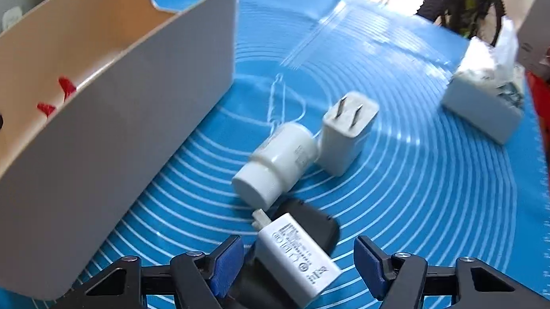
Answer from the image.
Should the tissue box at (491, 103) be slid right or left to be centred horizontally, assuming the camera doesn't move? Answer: Left
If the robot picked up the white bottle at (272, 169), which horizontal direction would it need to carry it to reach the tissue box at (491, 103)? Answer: Right
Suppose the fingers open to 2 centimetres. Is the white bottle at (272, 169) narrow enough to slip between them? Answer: No
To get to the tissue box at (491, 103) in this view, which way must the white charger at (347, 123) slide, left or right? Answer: Right
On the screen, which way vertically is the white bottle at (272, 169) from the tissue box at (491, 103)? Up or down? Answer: Down
